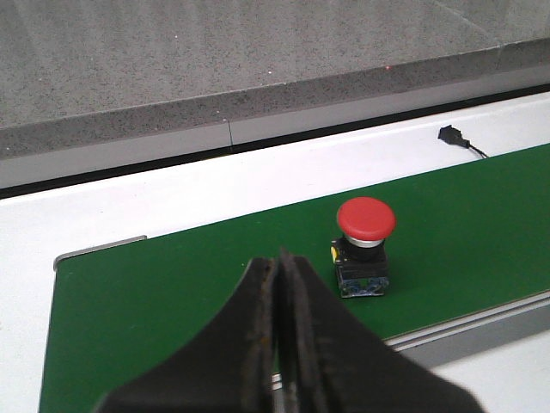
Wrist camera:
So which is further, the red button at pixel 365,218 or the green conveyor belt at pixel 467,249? The green conveyor belt.
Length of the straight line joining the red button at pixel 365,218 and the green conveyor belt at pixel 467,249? 0.118m.
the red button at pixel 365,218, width 0.038m.
